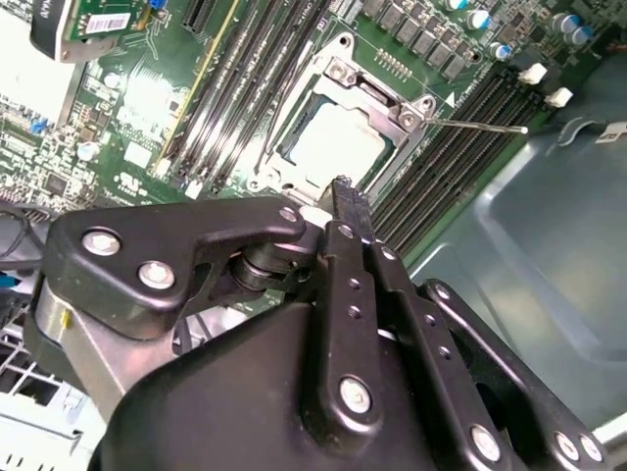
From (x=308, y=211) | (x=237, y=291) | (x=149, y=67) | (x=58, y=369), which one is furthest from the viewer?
(x=149, y=67)

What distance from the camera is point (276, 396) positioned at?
6.4cm

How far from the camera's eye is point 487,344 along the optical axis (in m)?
0.104

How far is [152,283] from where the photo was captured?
0.067 m

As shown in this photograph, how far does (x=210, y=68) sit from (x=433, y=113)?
4.82 inches

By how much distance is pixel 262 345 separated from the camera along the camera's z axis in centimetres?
7.2

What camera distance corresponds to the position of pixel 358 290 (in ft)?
0.299

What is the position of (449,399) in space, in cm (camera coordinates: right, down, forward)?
(2.5, 3.0, 7.0)

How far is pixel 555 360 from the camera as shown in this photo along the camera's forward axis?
0.150 m

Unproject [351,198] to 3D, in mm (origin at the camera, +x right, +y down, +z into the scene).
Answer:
(15, -14, 153)

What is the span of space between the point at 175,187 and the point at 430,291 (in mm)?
159

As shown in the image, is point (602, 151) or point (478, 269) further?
point (478, 269)

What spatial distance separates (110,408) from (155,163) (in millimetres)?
167

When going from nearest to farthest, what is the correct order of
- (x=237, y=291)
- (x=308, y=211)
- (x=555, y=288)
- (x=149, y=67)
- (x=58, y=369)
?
1. (x=58, y=369)
2. (x=237, y=291)
3. (x=308, y=211)
4. (x=555, y=288)
5. (x=149, y=67)

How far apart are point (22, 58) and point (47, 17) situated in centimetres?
8.5

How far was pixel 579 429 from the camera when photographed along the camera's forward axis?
0.087 metres

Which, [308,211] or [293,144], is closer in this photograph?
[308,211]

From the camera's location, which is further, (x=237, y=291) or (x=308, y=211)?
(x=308, y=211)

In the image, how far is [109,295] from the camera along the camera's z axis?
6.5 centimetres

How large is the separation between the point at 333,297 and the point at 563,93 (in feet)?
0.602

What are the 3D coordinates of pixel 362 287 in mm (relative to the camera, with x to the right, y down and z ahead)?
(12, 13, 94)

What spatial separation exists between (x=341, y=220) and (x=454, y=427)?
78 millimetres

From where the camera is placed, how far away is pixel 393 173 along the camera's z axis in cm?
23.2
